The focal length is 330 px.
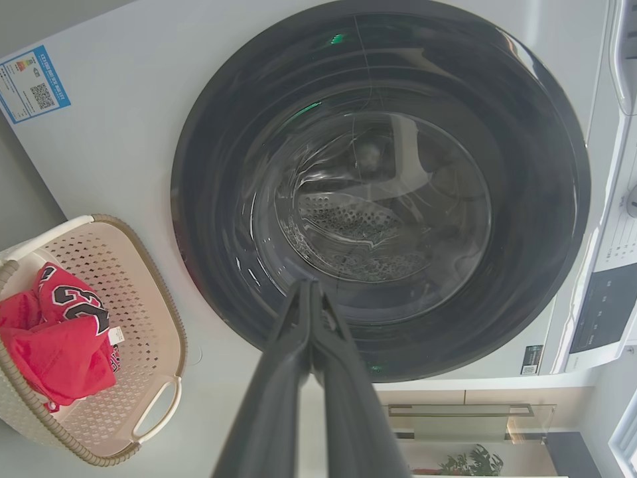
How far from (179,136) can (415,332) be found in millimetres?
401

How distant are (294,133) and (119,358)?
15.94 inches

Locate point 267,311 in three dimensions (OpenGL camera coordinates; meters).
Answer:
(-0.072, -0.103, -0.458)

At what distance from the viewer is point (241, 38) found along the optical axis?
323 millimetres

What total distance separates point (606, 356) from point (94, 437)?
781 millimetres

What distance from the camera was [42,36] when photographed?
13.50 inches

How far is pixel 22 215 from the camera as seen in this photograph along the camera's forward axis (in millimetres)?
378

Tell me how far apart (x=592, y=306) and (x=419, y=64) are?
434 mm

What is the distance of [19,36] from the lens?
0.343m

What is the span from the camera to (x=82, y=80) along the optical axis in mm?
357

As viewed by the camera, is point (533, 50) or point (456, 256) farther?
point (456, 256)

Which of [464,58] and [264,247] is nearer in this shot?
[464,58]

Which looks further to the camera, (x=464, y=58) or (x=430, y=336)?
(x=430, y=336)

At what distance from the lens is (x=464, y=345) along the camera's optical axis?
444mm

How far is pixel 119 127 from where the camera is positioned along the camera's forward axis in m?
0.375

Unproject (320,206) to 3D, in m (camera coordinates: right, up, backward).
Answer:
(0.003, 0.043, -0.441)

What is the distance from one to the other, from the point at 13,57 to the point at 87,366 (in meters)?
0.362

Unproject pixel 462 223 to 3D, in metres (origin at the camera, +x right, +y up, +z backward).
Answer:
(0.185, 0.020, -0.428)

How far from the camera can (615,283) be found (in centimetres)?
45.7

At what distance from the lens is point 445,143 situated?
1.228 ft

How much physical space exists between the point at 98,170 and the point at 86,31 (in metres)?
0.153
